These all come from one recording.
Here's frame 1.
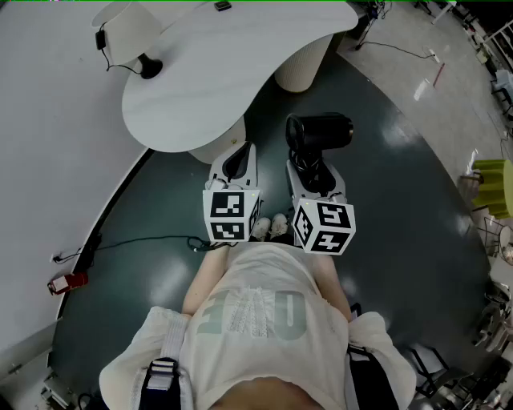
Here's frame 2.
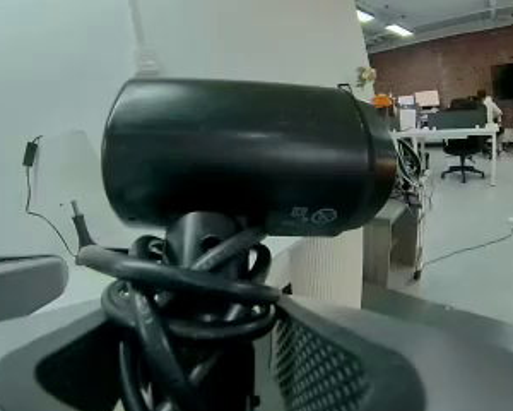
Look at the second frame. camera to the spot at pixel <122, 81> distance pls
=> 0.752 m.
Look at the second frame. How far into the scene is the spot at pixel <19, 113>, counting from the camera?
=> 0.546 m.
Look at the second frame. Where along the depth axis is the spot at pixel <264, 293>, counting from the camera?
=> 0.097 m.
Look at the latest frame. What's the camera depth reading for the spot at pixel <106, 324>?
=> 0.077 m.
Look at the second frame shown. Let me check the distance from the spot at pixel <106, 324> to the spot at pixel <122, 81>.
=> 0.921 m.
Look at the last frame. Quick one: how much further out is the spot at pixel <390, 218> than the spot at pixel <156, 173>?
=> 1.418 m.
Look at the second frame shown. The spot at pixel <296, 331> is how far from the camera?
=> 0.094 m.
